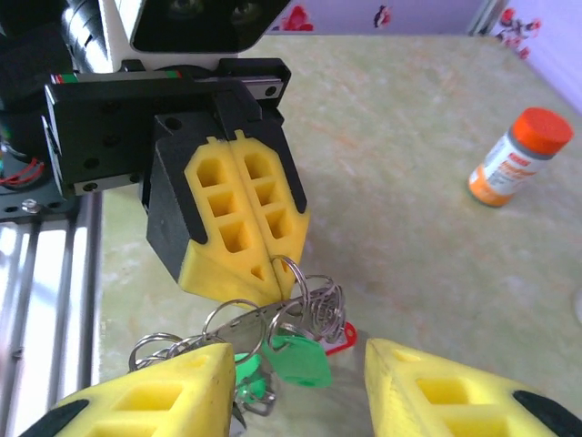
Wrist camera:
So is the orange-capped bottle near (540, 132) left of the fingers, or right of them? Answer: right
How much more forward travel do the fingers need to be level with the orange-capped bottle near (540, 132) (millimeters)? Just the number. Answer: 276
